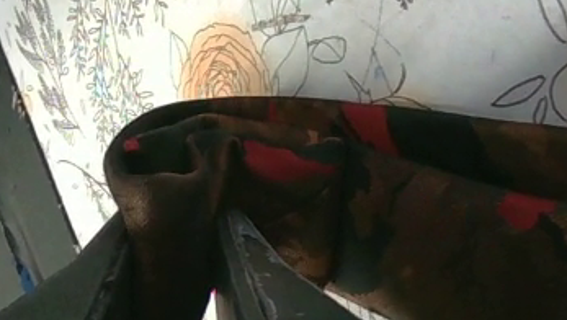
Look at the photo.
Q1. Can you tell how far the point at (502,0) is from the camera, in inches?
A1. Approximately 4.8 in.

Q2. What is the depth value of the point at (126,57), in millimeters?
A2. Approximately 217 mm.

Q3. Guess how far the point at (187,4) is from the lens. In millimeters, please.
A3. Approximately 188 mm.

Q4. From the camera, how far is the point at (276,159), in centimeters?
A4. Approximately 13.8 cm.

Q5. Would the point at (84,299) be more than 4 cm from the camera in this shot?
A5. Yep.

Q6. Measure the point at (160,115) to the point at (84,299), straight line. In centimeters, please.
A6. Approximately 7.5 cm.

